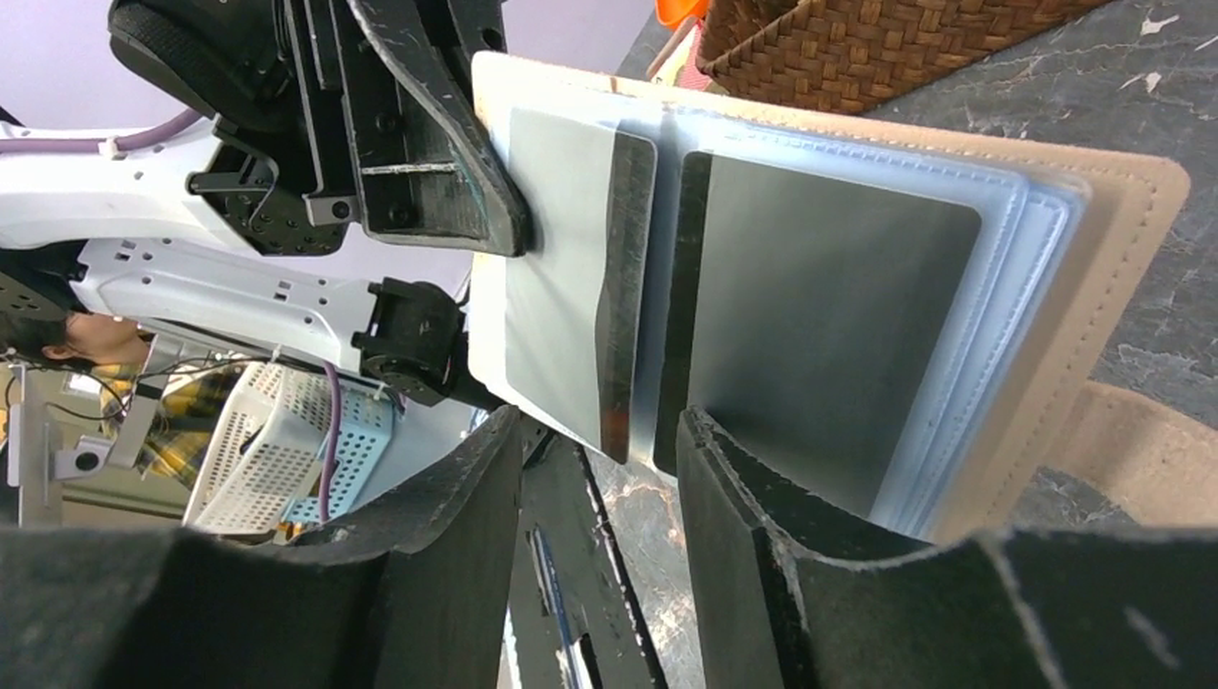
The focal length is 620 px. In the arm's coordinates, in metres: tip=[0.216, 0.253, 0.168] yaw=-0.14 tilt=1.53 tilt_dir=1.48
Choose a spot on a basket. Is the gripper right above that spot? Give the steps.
Basket: at (830, 56)
Spot straight below the gripper: (642, 432)
Error right in the picture ≈ 0.041 m
Error up in the picture ≈ 0.226 m
Picture right, in the arm's axes = (cos(yaw), sin(yaw)) = (cos(-0.14), sin(-0.14)) = (0.990, -0.140)
Picture up, in the arm's axes = (-sin(yaw), cos(yaw)) = (0.140, 0.990)
Move = error right × picture right + error up × picture up = 0.041 × (0.990, -0.140) + 0.226 × (0.140, 0.990) = (0.072, 0.218) m
Target = tip + move = (0.216, 0.253) + (0.072, 0.218) = (0.288, 0.471) m
Length of the move = √(0.072² + 0.218²) = 0.230 m
Lined up (within 0.02 m)? 0.230 ≥ 0.02, so no
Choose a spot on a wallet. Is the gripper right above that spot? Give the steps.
Wallet: at (839, 279)
Spot straight below the gripper: (642, 432)
Error right in the picture ≈ 0.063 m
Error up in the picture ≈ 0.003 m
Picture right, in the arm's axes = (cos(yaw), sin(yaw)) = (cos(-0.14), sin(-0.14)) = (0.990, -0.140)
Picture up, in the arm's axes = (-sin(yaw), cos(yaw)) = (0.140, 0.990)
Move = error right × picture right + error up × picture up = 0.063 × (0.990, -0.140) + 0.003 × (0.140, 0.990) = (0.063, -0.006) m
Target = tip + move = (0.216, 0.253) + (0.063, -0.006) = (0.279, 0.247) m
Length of the move = √(0.063² + (-0.006)²) = 0.063 m
Lined up (within 0.02 m)? 0.063 ≥ 0.02, so no
